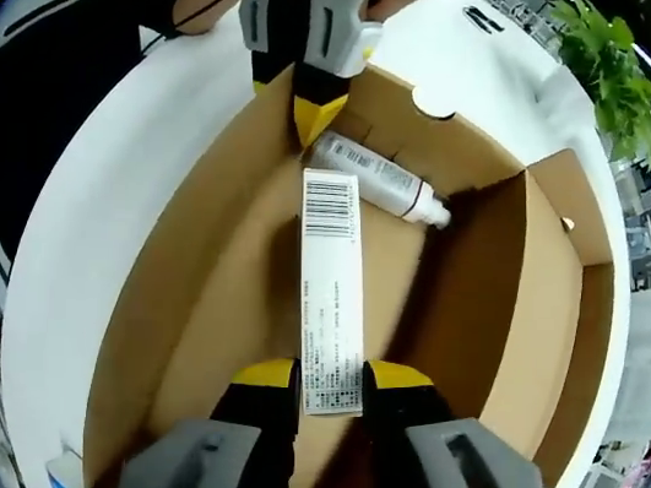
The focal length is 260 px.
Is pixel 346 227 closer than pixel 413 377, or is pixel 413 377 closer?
pixel 413 377

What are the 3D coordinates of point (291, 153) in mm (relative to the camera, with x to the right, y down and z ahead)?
(-25, -68, 184)

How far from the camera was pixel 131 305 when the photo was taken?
7.8 cm

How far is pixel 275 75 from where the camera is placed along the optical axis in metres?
0.126

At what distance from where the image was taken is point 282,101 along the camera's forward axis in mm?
124

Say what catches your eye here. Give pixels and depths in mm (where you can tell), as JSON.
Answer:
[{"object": "white tube", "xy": [381, 179], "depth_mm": 169}, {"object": "green plant", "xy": [608, 44]}, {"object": "carton", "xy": [330, 288], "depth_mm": 110}, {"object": "box floor", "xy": [240, 302], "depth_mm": 161}]

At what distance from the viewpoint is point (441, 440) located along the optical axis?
4.9 cm

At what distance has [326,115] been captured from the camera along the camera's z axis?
5.47 inches

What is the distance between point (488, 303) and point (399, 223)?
97 mm

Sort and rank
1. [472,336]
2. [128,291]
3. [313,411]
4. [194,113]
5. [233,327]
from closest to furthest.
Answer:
[128,291] → [313,411] → [472,336] → [233,327] → [194,113]

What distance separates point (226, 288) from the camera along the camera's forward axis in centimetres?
16.1

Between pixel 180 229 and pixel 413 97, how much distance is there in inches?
5.60

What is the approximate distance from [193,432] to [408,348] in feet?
0.508

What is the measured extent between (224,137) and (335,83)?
6.5cm

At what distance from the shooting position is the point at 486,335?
109 mm

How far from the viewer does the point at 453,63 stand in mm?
299

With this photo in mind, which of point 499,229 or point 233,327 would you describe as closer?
point 499,229

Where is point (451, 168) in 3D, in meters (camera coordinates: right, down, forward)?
(0.088, -0.052, 0.159)
